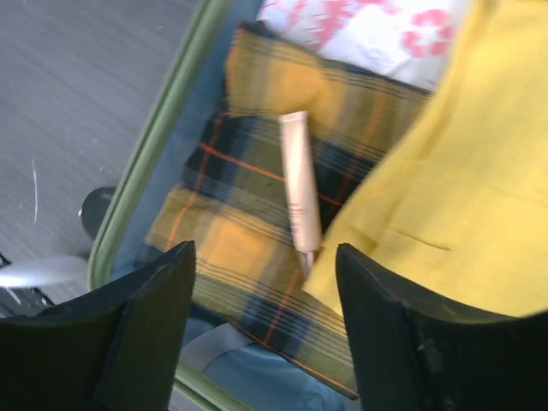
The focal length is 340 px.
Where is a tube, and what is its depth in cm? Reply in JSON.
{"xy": [300, 183], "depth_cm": 23.9}
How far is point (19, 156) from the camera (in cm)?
41.8
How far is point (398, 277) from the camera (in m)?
0.099
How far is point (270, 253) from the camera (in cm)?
25.5
